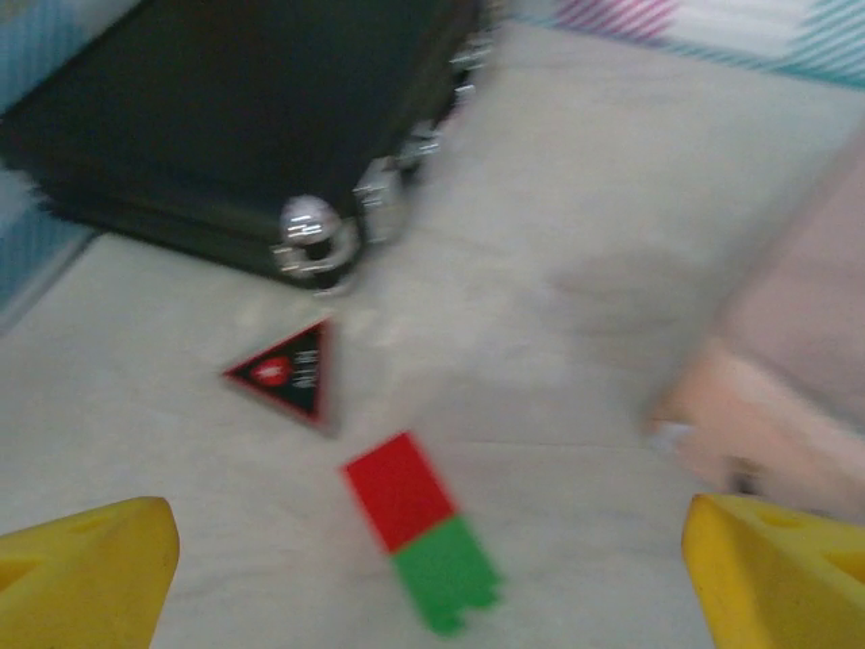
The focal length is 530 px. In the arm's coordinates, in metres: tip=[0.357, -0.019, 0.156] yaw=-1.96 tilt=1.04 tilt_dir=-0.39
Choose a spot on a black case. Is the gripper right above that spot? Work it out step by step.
Black case: pixel (204, 122)
Spot straight below the gripper: (428, 599)
Gap right in the image ~ -0.108 m
Gap up in the image ~ 0.209 m
Image right, in the arm's axes = (cos(yaw), sin(yaw)) = (cos(-1.96), sin(-1.96)) = (-0.379, -0.925)
Image up, in the arm's axes = (-sin(yaw), cos(yaw)) = (0.925, -0.379)
Move = gap right * image right + gap up * image up = -0.108 * (-0.379, -0.925) + 0.209 * (0.925, -0.379) = (0.234, 0.021) m
New position = tip + move = (0.357, -0.019) + (0.234, 0.021) = (0.591, 0.002) m
Distance to move = sqrt(0.234**2 + 0.021**2) = 0.235 m
Lined up (within 0.02 m)? 0.235 >= 0.02, so no
